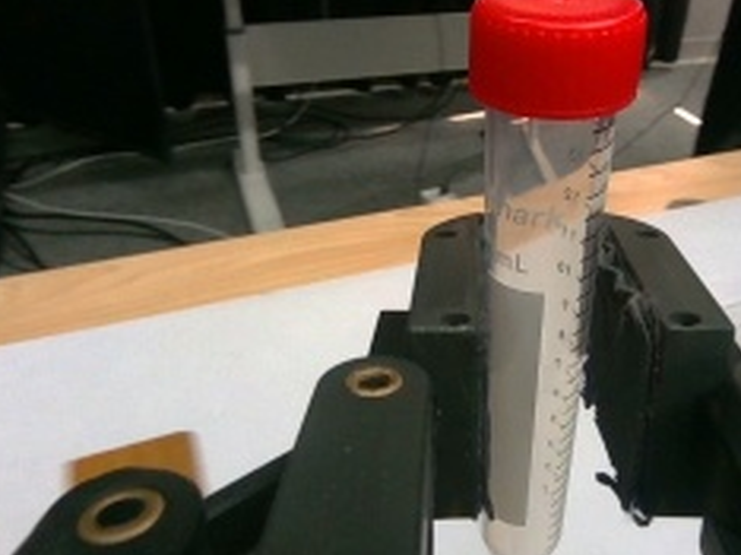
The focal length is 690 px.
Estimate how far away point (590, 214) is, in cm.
8.0
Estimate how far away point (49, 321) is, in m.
0.403
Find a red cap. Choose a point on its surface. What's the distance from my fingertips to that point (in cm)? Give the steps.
Where the fingertips would meet: at (533, 297), depth ~ 11.4 cm
Red cap: at (555, 30), depth ~ 6.4 cm
Ahead = object depth - fingertip depth = 6.4 - 11.4 = -5.0 cm
Right of the fingertips ~ -0.2 cm
Down from the fingertips ~ -2.8 cm
Total distance = sqrt(ahead**2 + right**2 + down**2) = sqrt((-5.0)**2 + (-0.2)**2 + (-2.8)**2) = 5.7 cm
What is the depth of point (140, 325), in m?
0.378
